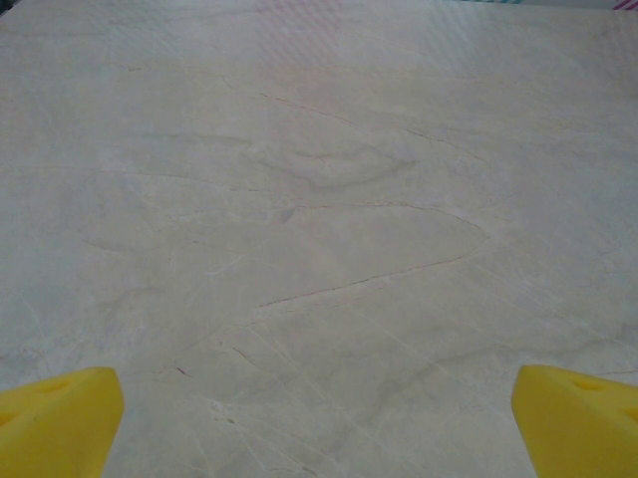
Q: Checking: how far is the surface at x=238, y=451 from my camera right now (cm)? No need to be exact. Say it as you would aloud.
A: Thirteen centimetres.
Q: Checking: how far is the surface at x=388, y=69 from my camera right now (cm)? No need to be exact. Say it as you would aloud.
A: Twenty-nine centimetres.
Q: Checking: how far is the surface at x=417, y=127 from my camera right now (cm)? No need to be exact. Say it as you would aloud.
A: Twenty-five centimetres.
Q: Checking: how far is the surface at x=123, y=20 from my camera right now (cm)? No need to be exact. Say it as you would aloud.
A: Thirty-two centimetres.
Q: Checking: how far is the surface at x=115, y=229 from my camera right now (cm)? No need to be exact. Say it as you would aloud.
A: Nineteen centimetres.
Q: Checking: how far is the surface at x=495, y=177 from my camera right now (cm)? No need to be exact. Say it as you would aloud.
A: Twenty-two centimetres.
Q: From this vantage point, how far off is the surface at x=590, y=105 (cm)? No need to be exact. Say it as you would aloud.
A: Twenty-seven centimetres.
